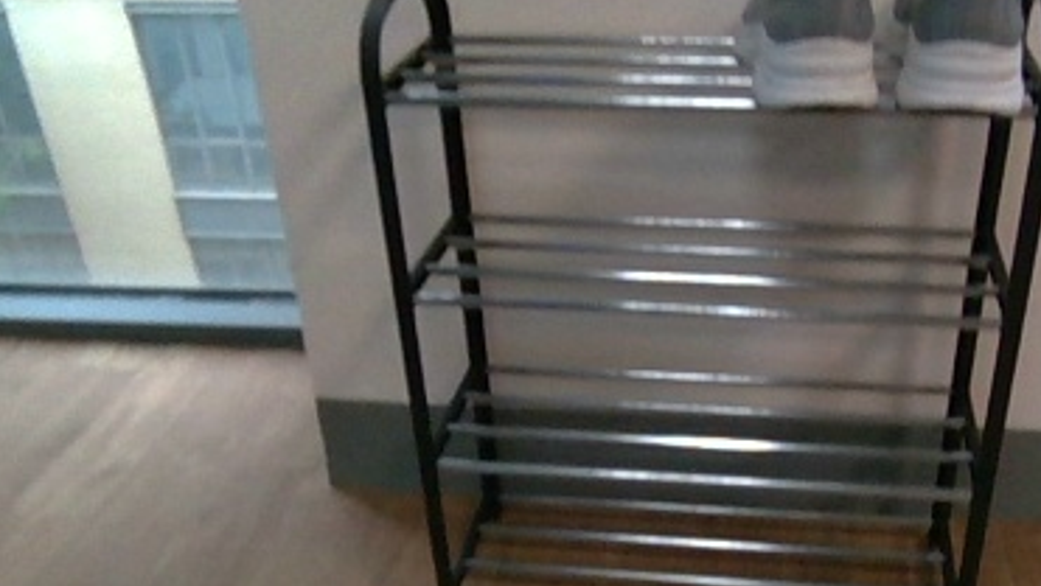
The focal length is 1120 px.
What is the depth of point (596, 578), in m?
1.091
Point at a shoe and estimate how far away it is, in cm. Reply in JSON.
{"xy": [809, 18], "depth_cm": 71.0}
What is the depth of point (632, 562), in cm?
112.5
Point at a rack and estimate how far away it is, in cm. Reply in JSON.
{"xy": [641, 539], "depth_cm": 112.6}
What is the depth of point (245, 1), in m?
0.972
